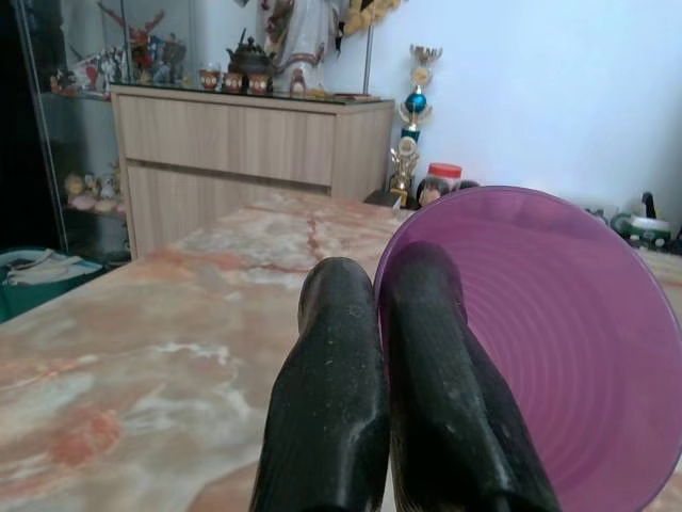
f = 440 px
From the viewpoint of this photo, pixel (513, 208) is 0.106 m away.
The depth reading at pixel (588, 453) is 0.100 m.
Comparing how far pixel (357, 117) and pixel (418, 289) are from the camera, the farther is pixel (357, 117).
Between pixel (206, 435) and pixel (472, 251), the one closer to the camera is pixel (472, 251).
